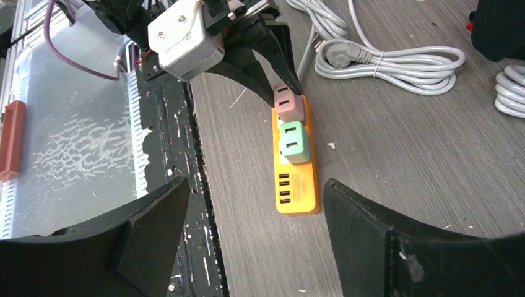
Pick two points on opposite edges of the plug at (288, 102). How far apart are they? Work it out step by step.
Actual span ≈ 3.3 cm
Edge pixels: (274, 104), (302, 101)
Span in pixels = √((302 − 274)² + (104 − 101)²) = 28 px
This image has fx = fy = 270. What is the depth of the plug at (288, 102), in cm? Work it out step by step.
Depth = focal length × actual span / span in pixels = 270 × 3.3 / 28 = 31.8 cm
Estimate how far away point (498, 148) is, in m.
0.284
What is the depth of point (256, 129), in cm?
40.8
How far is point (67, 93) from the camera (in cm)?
63.3
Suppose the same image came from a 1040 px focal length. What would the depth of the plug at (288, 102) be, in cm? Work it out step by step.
Depth = focal length × actual span / span in pixels = 1040 × 3.3 / 28 = 122.6 cm
